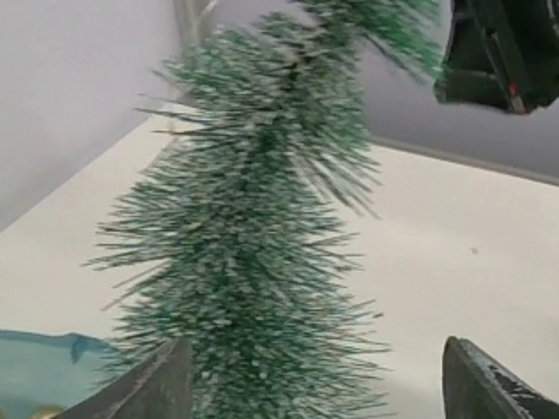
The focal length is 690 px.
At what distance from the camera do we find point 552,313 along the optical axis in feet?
2.016

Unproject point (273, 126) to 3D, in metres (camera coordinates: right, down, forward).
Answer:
(-0.002, -0.027, 0.235)

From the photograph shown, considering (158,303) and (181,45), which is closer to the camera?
(158,303)

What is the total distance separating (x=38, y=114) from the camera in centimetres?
81.7

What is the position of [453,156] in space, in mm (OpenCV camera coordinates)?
(225, -68, 888)

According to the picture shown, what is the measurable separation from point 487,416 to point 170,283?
176 millimetres

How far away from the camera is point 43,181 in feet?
2.777

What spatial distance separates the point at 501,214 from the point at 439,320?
6.97 inches

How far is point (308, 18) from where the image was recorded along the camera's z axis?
219 millimetres

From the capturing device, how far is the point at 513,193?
0.766 meters

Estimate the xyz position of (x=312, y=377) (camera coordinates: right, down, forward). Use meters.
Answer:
(0.013, 0.067, 0.272)

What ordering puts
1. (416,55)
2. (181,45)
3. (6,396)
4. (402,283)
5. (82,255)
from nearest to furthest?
(416,55), (6,396), (402,283), (82,255), (181,45)

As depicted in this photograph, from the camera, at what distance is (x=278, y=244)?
0.829 feet

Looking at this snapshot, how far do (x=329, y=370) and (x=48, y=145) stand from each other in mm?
651

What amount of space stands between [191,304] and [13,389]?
354 millimetres

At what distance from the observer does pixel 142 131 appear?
939 millimetres

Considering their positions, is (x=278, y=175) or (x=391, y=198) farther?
(x=391, y=198)

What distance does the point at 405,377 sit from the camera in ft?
1.877

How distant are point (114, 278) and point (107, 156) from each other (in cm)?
23.7

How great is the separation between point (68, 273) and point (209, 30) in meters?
0.448

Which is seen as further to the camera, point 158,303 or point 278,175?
point 158,303

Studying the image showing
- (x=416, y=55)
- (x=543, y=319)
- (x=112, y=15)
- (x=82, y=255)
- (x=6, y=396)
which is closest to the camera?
(x=416, y=55)

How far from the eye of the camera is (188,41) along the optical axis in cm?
101.0
